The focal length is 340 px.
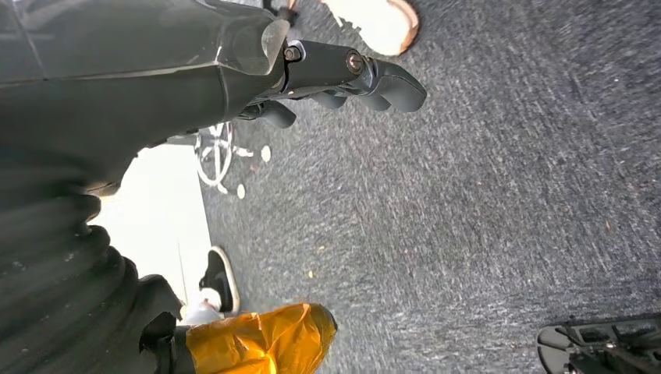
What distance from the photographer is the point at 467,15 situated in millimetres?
580

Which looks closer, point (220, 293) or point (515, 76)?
point (515, 76)

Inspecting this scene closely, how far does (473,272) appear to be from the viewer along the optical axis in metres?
0.575

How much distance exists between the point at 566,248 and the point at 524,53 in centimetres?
30.2

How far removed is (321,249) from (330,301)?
0.413ft

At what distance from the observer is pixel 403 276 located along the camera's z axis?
675 millimetres

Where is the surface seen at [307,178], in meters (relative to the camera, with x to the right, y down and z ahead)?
(-0.059, -0.023, 0.879)

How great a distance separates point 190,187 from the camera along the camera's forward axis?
1405mm

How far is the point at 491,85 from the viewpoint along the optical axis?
0.553 metres

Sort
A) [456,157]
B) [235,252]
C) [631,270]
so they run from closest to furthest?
[631,270] → [456,157] → [235,252]

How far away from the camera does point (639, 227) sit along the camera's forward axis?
0.427 m

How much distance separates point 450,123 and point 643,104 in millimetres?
256

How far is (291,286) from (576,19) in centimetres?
82.2

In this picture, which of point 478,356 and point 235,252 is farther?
point 235,252

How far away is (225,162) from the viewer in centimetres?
117.5

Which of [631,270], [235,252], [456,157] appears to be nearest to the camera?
[631,270]

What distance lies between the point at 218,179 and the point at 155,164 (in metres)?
0.416

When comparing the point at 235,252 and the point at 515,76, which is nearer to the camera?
the point at 515,76

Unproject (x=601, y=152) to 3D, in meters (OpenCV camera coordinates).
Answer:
(0.368, -0.047, 0.453)

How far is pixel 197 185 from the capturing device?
4.482 ft

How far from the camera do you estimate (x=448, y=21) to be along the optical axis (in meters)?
0.604

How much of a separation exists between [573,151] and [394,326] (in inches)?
17.85

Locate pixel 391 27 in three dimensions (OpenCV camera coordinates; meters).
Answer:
(0.117, -0.308, 0.644)
